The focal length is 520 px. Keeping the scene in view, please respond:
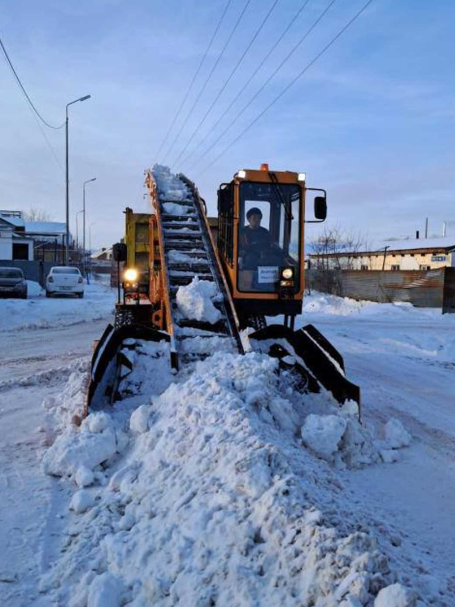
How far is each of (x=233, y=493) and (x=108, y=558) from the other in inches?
32.8

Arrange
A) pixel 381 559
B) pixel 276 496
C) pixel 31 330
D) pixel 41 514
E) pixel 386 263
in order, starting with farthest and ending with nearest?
1. pixel 386 263
2. pixel 31 330
3. pixel 41 514
4. pixel 276 496
5. pixel 381 559

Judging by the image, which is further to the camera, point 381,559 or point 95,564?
point 95,564

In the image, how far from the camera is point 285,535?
2.86m

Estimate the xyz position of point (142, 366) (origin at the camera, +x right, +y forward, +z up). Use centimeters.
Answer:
(-96, 584, -71)

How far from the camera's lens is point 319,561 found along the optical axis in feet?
8.57

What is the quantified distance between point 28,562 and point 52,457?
1.34 metres

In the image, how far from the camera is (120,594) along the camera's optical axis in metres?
2.83

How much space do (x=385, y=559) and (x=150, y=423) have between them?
2596 mm

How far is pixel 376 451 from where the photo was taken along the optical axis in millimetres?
4979

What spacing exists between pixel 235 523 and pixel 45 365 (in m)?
7.20

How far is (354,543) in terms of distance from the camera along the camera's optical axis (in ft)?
8.83

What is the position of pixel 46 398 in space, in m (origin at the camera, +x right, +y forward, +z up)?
(-2.29, 6.59, -1.20)

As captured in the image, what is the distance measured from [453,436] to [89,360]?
5904mm

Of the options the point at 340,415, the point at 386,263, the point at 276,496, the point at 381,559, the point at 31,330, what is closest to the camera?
the point at 381,559

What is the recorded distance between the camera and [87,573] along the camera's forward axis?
303 centimetres

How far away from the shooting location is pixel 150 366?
19.1 feet

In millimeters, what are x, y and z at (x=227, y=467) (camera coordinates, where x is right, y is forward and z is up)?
(1, 3595, -1124)

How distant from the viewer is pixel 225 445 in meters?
3.83

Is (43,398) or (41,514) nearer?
(41,514)

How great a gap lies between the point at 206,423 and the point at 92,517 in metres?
1.10

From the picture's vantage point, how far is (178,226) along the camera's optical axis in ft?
26.8

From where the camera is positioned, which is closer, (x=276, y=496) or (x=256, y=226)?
(x=276, y=496)
